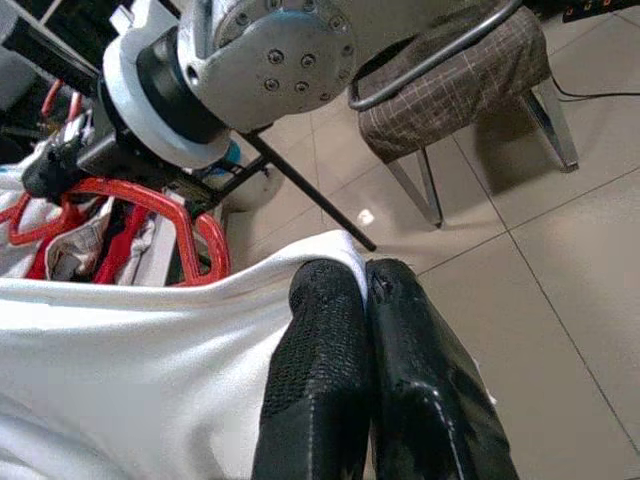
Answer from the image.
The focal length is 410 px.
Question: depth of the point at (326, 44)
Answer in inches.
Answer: 5.7 inches

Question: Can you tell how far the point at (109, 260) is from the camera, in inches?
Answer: 20.0 inches

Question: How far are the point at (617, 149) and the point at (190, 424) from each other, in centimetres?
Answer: 116.4 centimetres

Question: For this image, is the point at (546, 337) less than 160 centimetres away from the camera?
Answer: Yes

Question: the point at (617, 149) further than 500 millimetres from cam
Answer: Yes

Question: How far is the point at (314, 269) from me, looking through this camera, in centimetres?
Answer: 8.5 centimetres

